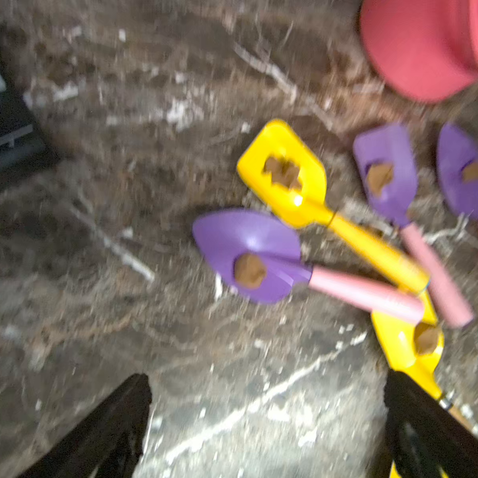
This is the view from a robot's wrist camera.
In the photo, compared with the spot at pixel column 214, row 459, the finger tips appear higher.
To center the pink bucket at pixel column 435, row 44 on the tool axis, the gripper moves 165 millimeters to the right and 122 millimeters up.
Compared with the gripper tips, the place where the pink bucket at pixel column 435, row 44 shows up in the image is higher.
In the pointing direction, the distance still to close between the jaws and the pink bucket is 242 millimeters.
